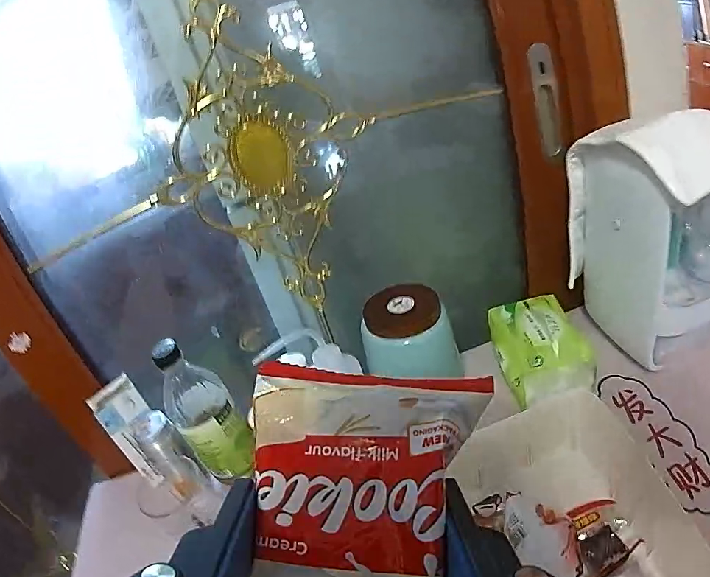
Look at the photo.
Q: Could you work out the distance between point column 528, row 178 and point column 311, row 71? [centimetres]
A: roughly 29.0 cm
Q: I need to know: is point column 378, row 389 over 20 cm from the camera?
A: no
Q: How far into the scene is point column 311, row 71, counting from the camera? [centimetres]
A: Point column 311, row 71 sits about 43.5 cm away.
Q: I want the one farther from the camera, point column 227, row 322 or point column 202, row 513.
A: It's point column 227, row 322.
